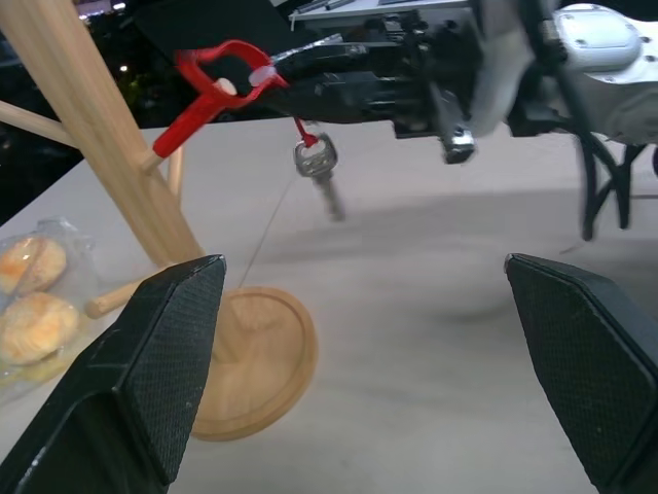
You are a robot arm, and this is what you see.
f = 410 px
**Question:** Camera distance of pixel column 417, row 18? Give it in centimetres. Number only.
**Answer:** 19.1

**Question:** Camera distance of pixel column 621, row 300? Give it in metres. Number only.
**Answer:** 0.070

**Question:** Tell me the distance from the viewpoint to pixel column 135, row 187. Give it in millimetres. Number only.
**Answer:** 202

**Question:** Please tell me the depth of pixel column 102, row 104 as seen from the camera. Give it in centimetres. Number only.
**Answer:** 17.3

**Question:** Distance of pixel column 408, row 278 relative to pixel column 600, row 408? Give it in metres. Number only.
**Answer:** 0.268

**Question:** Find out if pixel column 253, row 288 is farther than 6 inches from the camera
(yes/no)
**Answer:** Yes

